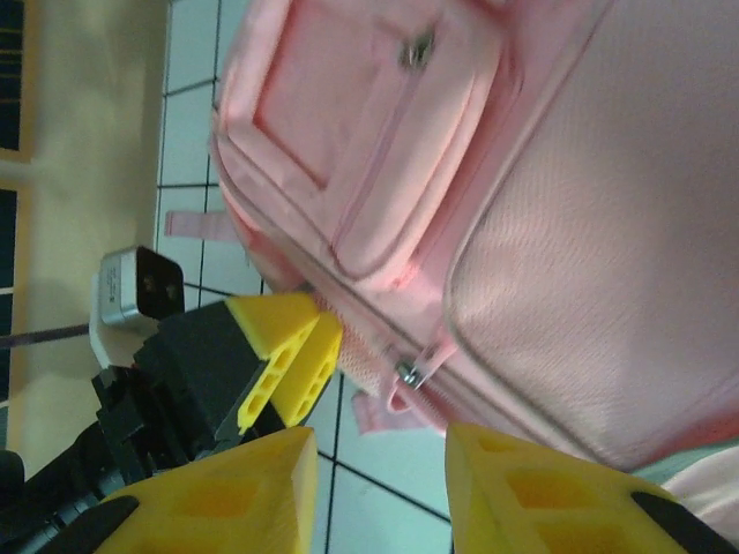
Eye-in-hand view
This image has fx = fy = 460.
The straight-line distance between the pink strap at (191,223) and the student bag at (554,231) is 40.3 cm.
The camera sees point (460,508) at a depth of 8.0 cm.
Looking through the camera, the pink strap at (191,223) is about 46.0 cm away.
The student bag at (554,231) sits 13.7 cm from the camera.
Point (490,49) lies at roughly 14.2 cm from the camera.
